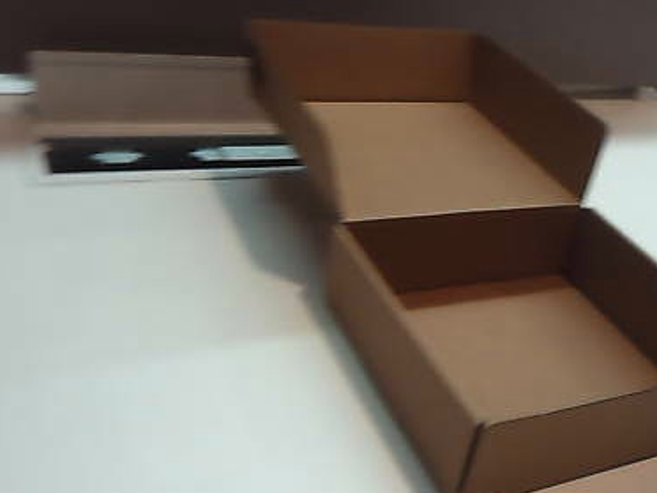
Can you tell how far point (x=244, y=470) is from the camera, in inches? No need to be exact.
16 in

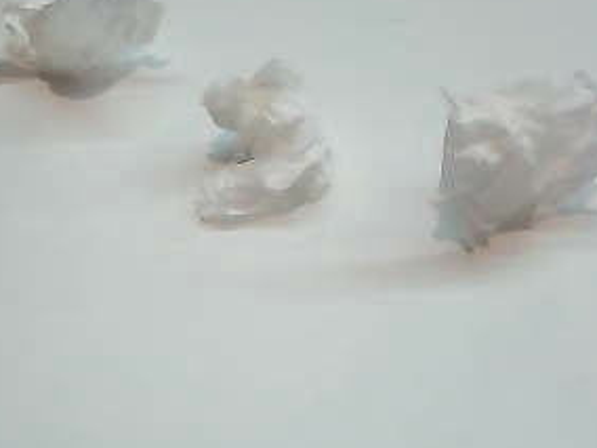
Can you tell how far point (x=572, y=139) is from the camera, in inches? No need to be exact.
13 in

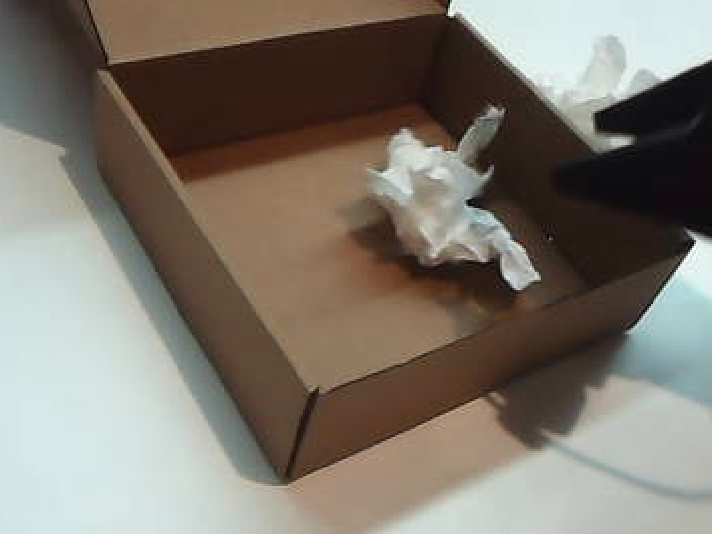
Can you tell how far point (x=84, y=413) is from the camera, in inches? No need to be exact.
14 in

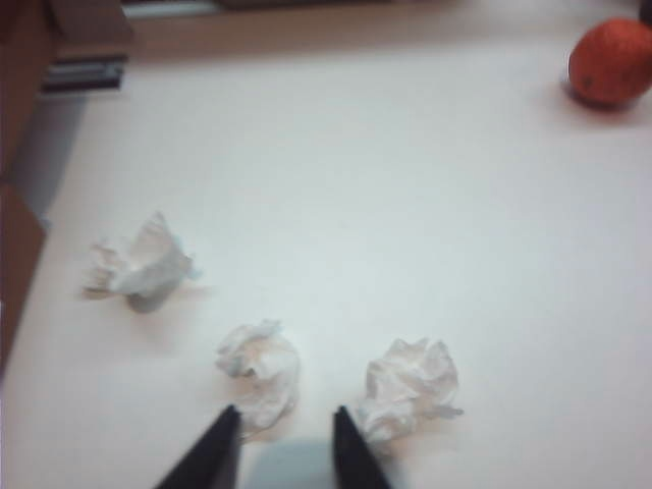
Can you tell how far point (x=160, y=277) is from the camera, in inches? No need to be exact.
13 in

